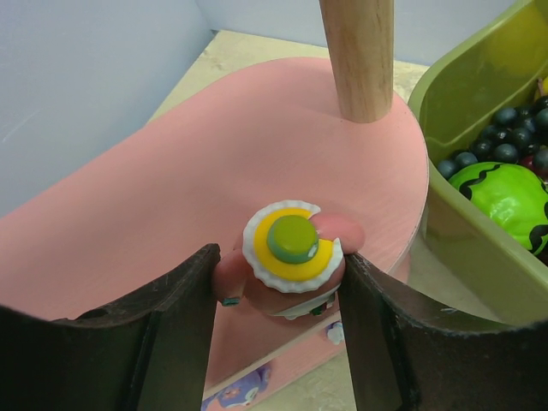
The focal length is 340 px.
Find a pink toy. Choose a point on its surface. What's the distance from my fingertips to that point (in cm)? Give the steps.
Where the fingertips would meet: at (277, 251), depth ≈ 14.9 cm
Pink toy: at (291, 244), depth ≈ 10.8 cm
Ahead = object depth - fingertip depth = 10.8 - 14.9 = -4.1 cm
Right of the fingertips ≈ 0.5 cm
Down from the fingertips ≈ -0.7 cm
Total distance = √(ahead² + right² + down²) = √((-4.1)² + 0.5² + (-0.7)²) = 4.2 cm
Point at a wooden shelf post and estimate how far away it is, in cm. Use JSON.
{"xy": [360, 51], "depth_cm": 14.8}
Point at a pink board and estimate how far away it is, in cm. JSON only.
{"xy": [172, 189], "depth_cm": 20.6}
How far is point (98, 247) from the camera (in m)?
0.204
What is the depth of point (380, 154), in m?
0.177
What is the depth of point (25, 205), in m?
0.239
